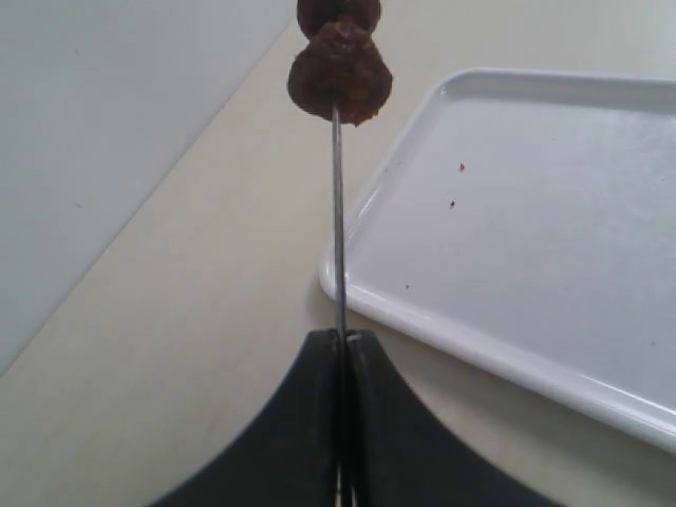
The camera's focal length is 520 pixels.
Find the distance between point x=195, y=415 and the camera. 31.0 centimeters
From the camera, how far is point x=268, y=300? 33.9 centimeters
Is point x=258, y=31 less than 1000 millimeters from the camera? Yes
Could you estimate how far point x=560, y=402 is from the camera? 22.7 centimeters
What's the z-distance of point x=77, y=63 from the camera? 39.8 centimeters
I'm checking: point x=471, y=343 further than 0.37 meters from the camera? No
